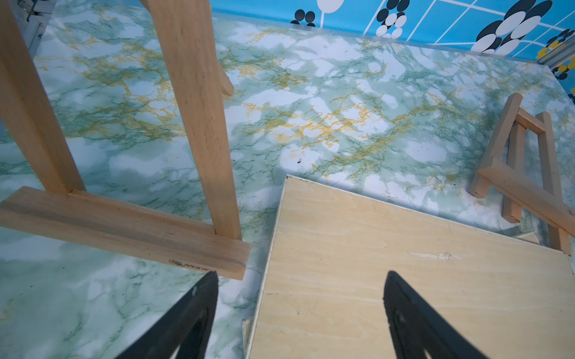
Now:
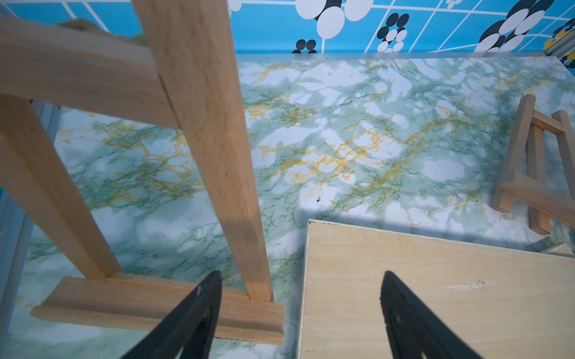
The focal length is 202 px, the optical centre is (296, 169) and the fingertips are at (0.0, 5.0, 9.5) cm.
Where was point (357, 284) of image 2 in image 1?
[326, 239]
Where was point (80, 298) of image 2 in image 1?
[37, 207]
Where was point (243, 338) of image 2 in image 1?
[203, 265]
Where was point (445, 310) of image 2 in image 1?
[411, 275]
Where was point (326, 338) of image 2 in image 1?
[289, 284]
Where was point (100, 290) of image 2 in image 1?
[59, 204]
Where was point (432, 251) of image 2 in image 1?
[405, 220]
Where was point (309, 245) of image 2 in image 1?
[283, 198]
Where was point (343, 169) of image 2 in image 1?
[328, 137]
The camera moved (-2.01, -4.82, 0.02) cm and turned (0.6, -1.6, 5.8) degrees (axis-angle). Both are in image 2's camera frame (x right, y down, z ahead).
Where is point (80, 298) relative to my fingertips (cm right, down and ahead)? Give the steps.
In image 1: (37, 207)
Lens distortion: small, but non-square pixels can throw off triangulation
Estimated depth ≈ 16.4 cm
Right of the camera ≈ -17.7 cm
Down from the camera ≈ 9.9 cm
From the fingertips = (right, down, depth) − fingertips = (-17.7, 9.9, 16.4) − (0.0, 5.0, 9.5) = (-17.7, 4.9, 6.9) cm
Would the fingertips close on that exact spot? no
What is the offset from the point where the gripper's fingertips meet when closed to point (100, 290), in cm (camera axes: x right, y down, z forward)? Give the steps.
In image 1: (59, 204)
Lens distortion: small, but non-square pixels can throw off triangulation
Estimated depth ≈ 16.9 cm
Right of the camera ≈ -16.5 cm
Down from the camera ≈ 9.6 cm
From the fingertips = (right, down, depth) − fingertips = (-16.5, 9.6, 16.9) − (0.0, 5.0, 9.5) = (-16.5, 4.6, 7.4) cm
Would the fingertips close on that exact spot? no
